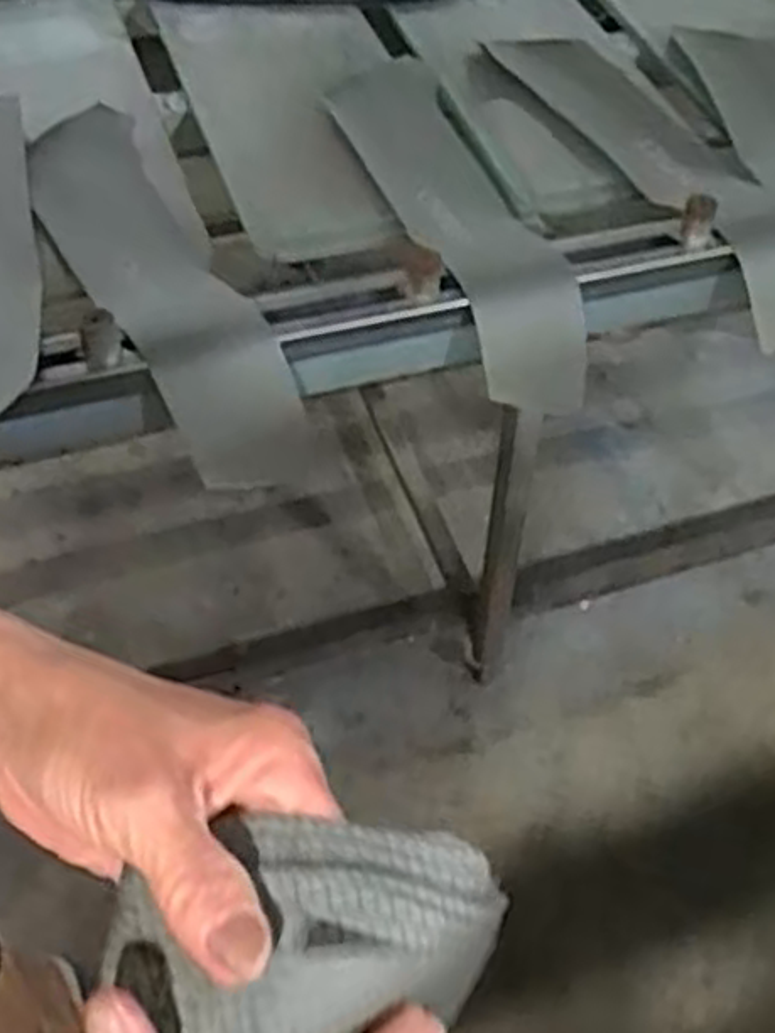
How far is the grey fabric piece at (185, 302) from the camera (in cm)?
82.5
